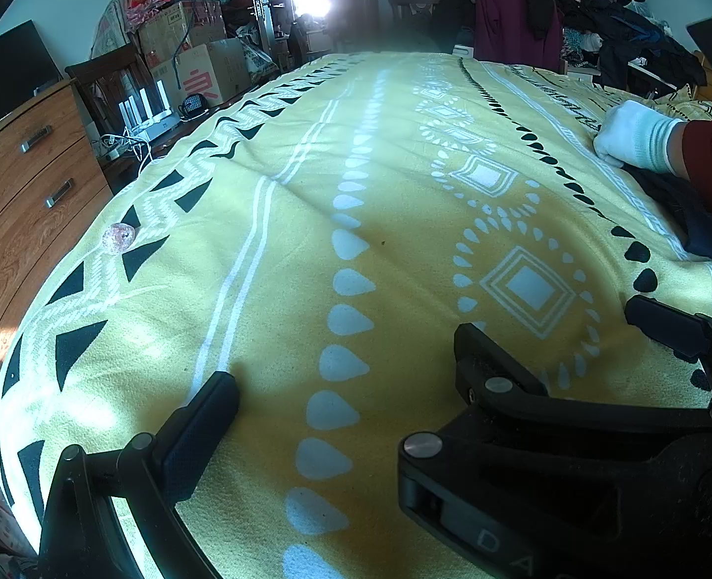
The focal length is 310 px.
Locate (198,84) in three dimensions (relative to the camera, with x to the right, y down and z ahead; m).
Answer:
(-0.668, -0.855, 0.951)

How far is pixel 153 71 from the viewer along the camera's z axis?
0.852 metres

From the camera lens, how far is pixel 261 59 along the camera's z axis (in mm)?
1307

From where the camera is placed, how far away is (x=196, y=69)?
0.905 m

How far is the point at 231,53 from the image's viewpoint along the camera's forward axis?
106.0 centimetres

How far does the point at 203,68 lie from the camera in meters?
0.910

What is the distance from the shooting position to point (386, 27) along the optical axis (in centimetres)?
123.4

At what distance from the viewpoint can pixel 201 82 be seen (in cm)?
94.7

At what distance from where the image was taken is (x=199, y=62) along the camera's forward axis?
88.8cm

